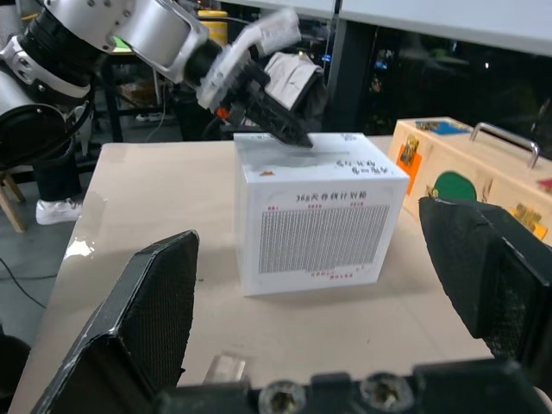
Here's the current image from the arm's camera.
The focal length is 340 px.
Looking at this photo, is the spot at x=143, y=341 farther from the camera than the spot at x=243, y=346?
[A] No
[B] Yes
[A]
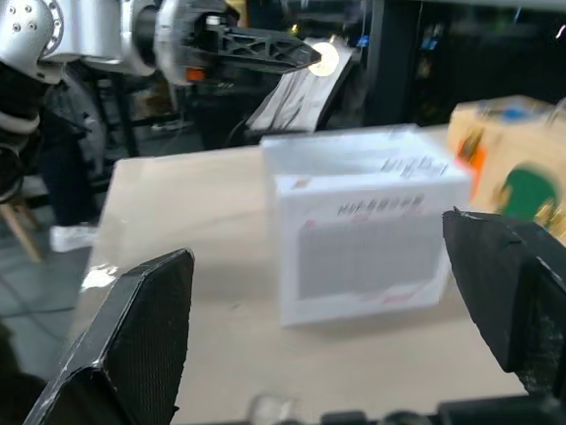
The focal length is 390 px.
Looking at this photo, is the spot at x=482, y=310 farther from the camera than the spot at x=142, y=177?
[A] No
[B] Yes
[A]
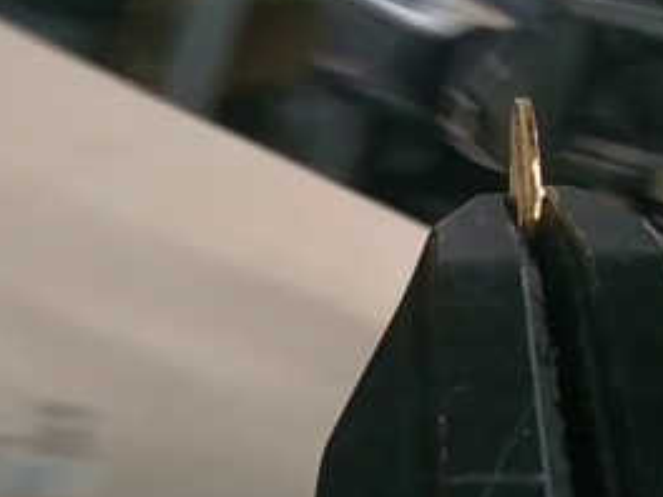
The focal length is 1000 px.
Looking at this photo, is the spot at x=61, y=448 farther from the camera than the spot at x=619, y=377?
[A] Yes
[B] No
[A]
